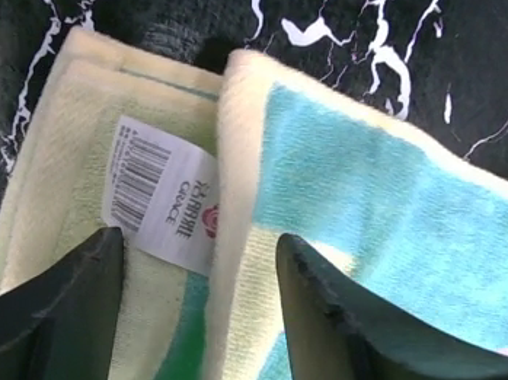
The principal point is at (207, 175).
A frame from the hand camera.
Input: Give the coordinates of the white label relative to where the fingertips meet when the gripper is closed, in centimetres, camera axes x right, y down, z forward.
Output: -1.0, -1.9, 0.4
